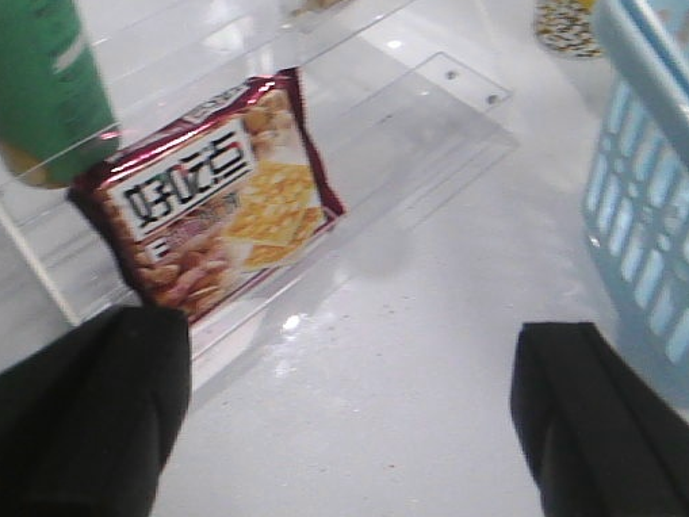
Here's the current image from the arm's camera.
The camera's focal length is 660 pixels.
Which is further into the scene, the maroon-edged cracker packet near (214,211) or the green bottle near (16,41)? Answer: I'd go with the maroon-edged cracker packet.
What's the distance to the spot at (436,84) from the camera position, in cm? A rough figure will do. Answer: About 57 cm from the camera.
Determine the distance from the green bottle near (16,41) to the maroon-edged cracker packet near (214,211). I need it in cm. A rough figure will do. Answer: roughly 13 cm
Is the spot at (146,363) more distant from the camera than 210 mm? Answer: no
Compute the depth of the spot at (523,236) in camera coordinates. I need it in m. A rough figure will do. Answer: It's 0.47 m away.
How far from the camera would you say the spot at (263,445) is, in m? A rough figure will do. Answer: That's 0.39 m.
